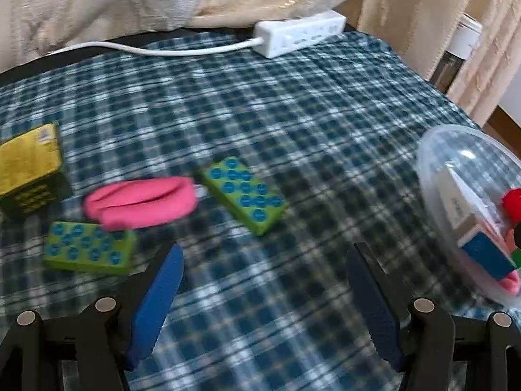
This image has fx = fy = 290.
Towing the power strip at (281, 36) and the green brick at (244, 194) away from the lens together, is the green brick at (244, 194) the trailing one?
yes
If the green brick at (244, 194) is ranked as less distant from the camera than the power strip at (281, 36), is that ranking correct or wrong?
correct
